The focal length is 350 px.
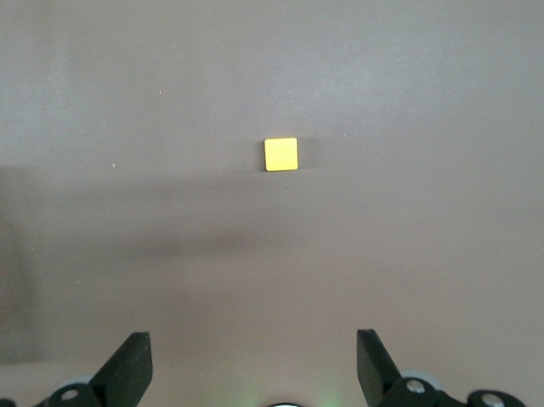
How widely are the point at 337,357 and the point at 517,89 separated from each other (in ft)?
1.884

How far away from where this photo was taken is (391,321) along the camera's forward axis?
0.662m

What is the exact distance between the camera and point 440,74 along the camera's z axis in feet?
1.838

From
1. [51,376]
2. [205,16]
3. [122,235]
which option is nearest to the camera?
[205,16]

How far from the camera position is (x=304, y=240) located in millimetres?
631

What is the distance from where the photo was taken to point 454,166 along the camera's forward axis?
1.943 ft

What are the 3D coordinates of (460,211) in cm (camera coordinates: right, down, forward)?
(33.2, 1.4, 60.9)

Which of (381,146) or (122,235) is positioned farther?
(122,235)

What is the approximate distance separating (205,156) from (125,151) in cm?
14.0

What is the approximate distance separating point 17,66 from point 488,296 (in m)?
0.918

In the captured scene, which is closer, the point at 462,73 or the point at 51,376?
the point at 462,73

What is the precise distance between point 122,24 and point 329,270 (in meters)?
0.542

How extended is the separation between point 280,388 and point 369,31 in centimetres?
68.2

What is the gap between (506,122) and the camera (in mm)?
573

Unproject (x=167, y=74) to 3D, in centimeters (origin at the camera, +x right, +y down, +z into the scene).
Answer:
(-17.0, -21.1, 57.6)

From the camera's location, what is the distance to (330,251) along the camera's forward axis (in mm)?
635

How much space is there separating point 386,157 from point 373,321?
31.2cm

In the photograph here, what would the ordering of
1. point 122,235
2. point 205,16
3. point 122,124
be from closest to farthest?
point 205,16
point 122,124
point 122,235

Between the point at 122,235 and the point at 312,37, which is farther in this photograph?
the point at 122,235

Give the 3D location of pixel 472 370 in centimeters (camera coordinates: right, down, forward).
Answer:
(39.8, 33.2, 67.9)

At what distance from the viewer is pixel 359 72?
56.5 centimetres

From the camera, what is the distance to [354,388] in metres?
0.699

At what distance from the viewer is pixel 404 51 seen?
55.4 centimetres
